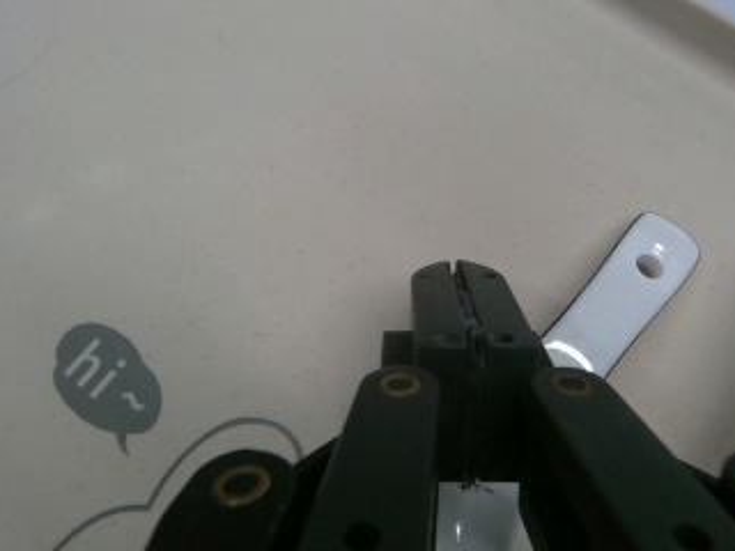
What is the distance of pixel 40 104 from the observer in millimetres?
154

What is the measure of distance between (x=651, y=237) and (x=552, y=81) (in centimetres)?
5.5

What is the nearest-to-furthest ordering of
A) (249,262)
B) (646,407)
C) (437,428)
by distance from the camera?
(437,428) → (646,407) → (249,262)

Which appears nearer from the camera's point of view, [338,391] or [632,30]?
[338,391]

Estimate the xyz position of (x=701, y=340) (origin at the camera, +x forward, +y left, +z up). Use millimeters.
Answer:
(111, -79, -16)

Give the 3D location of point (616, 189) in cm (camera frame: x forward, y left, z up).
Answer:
(12.8, -6.7, 2.3)

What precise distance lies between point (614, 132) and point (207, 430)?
0.427 ft

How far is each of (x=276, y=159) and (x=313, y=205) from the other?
1.8 centimetres

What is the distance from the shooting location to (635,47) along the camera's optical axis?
0.144 metres

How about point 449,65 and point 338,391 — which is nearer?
point 338,391

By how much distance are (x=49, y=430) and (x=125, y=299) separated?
3.3 cm

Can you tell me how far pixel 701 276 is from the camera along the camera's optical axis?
4.60 inches

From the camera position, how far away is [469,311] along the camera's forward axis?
8.6cm

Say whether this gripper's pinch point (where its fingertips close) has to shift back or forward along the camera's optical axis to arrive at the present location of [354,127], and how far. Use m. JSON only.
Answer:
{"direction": "forward", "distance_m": 0.031}

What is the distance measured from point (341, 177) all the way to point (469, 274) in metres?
0.056

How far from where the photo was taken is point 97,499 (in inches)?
4.38

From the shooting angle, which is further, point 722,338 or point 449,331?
point 722,338

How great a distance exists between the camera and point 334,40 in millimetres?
155

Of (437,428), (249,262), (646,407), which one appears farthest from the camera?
(249,262)

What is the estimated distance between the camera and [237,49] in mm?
156

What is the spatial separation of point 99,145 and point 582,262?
136 millimetres

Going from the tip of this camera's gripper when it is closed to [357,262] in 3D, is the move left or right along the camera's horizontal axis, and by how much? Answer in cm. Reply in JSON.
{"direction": "left", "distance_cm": 2.1}

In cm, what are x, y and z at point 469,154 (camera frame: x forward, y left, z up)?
(13.5, -2.8, 3.3)

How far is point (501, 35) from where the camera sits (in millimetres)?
150

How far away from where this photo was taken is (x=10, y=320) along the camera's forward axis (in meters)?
0.129

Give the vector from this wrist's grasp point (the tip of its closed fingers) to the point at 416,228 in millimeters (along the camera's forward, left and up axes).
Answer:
(18, 6, 19)

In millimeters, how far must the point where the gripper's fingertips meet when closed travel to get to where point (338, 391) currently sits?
32
